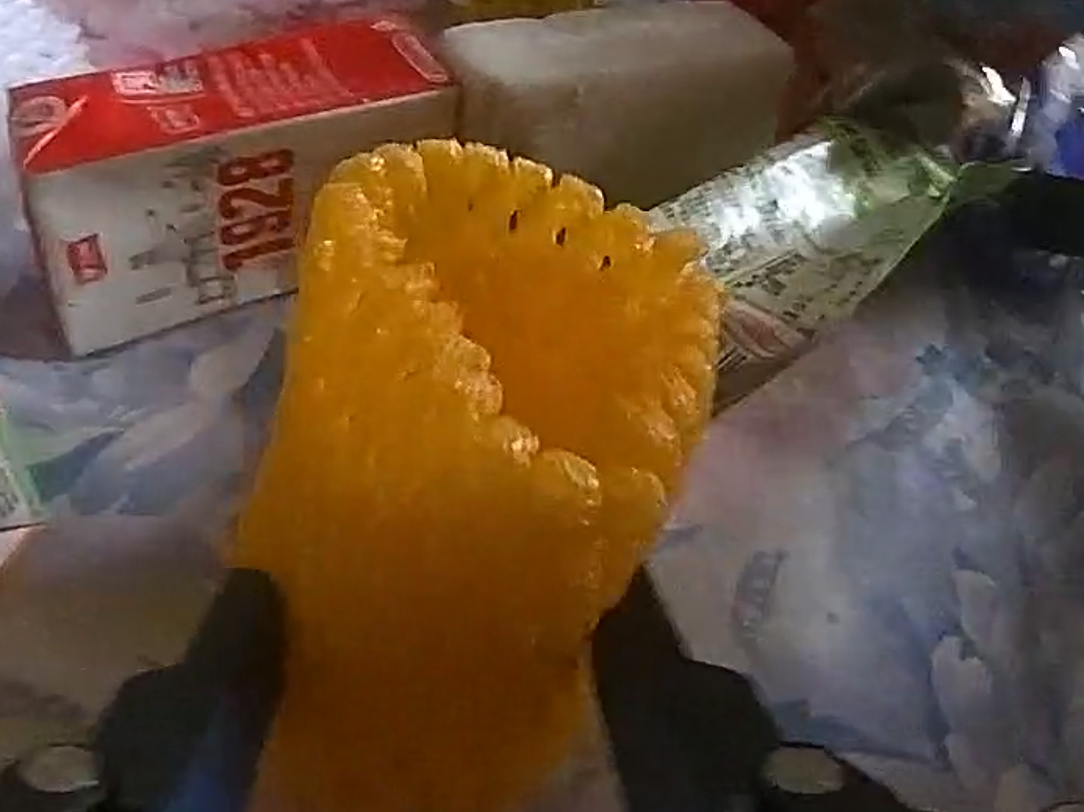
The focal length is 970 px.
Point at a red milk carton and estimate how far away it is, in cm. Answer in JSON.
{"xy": [226, 180], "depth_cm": 17.8}
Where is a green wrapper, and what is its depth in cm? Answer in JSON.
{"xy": [804, 243], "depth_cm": 17.4}
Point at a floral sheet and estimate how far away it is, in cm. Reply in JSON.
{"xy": [1023, 540], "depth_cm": 16.8}
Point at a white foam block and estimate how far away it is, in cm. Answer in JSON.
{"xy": [617, 86], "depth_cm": 18.9}
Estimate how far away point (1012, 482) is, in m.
0.178
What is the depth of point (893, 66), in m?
0.199
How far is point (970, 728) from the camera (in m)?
0.140
